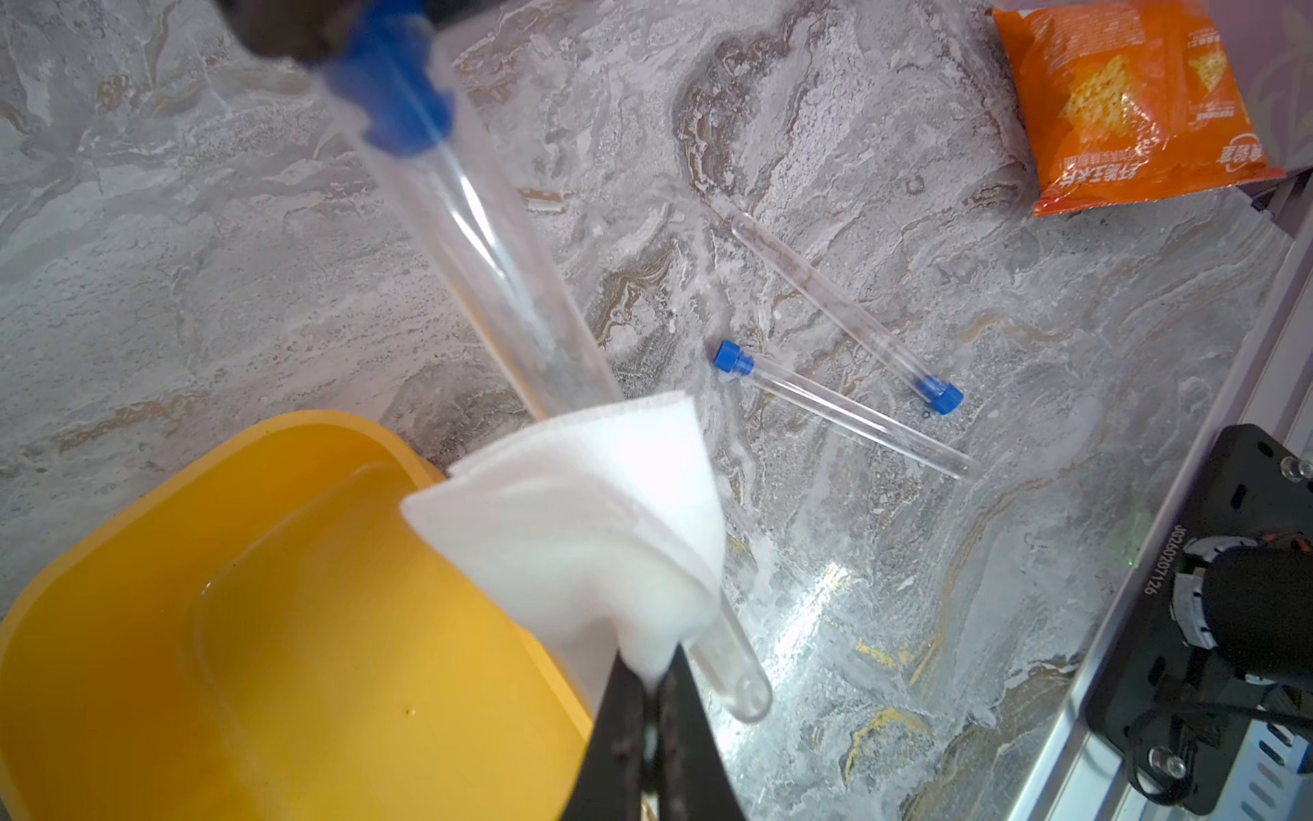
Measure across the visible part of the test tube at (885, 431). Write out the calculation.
Physical span ≈ 16.3 cm
Opposite edges: (717, 352), (977, 475)
Span in pixels = √((977 − 717)² + (475 − 352)²) = 288 px
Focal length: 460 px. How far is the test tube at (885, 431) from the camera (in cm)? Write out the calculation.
Depth = focal length × physical span / span in pixels = 460 × 16.3 / 288 = 26.0 cm
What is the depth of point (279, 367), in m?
0.245
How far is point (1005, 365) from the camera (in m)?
0.278
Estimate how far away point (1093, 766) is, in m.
0.246
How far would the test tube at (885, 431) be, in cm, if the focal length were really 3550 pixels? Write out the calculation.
Depth = focal length × physical span / span in pixels = 3550 × 16.3 / 288 = 200.9 cm
